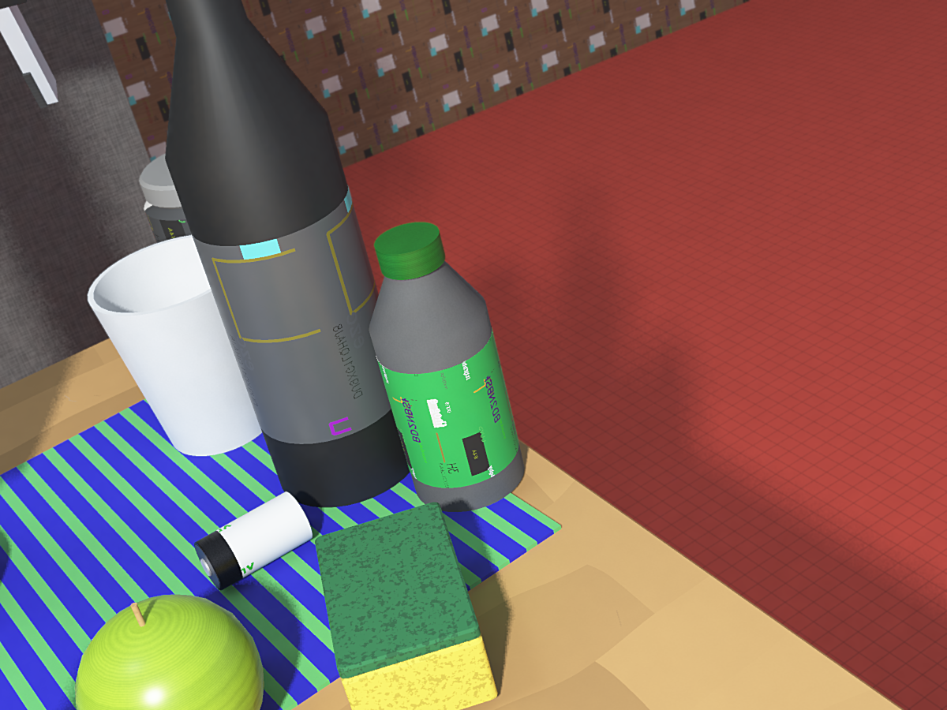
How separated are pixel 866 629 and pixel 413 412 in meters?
1.297

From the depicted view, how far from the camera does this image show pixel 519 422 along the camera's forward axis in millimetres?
2326

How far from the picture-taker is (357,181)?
336.9 centimetres

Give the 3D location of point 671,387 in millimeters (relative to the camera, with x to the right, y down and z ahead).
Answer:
(339, 56, 2319)

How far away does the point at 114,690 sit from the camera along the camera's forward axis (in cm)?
50.7

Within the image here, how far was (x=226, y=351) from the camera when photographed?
27.90 inches

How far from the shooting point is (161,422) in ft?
2.433

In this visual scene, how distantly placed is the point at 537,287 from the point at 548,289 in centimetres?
2.6

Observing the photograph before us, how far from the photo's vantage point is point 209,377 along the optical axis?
2.331 feet

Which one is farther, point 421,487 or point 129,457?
point 129,457

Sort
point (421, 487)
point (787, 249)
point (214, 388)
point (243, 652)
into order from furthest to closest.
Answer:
1. point (787, 249)
2. point (214, 388)
3. point (421, 487)
4. point (243, 652)

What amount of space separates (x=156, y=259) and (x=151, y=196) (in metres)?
0.064

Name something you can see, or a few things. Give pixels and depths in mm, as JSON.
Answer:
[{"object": "sponge", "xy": [402, 615], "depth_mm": 537}, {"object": "bottle", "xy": [443, 375], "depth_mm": 611}]

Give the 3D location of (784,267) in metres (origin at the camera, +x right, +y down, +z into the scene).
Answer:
(0.594, -0.168, 2.581)

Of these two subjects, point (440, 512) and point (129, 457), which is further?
point (129, 457)

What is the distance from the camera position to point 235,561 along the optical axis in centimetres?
62.9

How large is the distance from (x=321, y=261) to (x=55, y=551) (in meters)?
0.221

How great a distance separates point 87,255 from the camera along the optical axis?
1140mm
